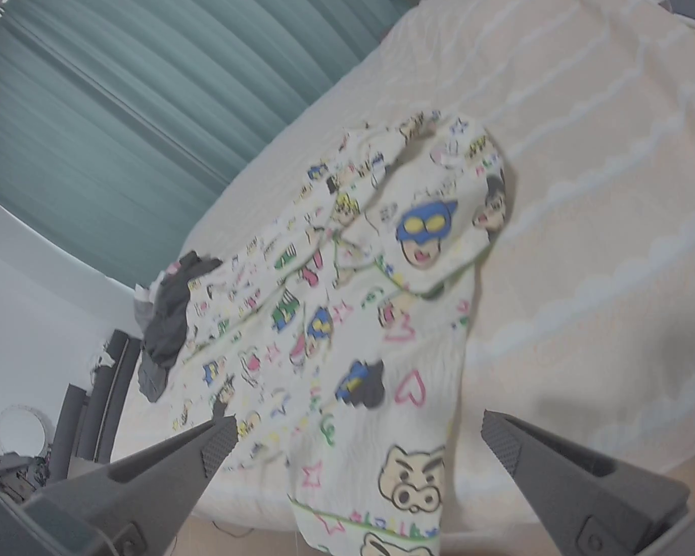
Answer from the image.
Quick one: the surface at x=365, y=256 nearer the lens than the surface at x=476, y=336? Answer yes or no.
Answer: No.
Quick one: the surface at x=400, y=378 nearer the lens than the surface at x=469, y=96? Answer yes or no.
Answer: Yes.
Distance from the surface at x=395, y=470 to the surface at x=365, y=256?
Answer: Straight line: 178 millimetres.
From the camera's point of view, is the surface at x=395, y=470 more than 230 millimetres away? Answer yes or no.
Answer: No.
Tell me the distance between the camera and the surface at x=476, y=362.
Answer: 146 millimetres, roughly.
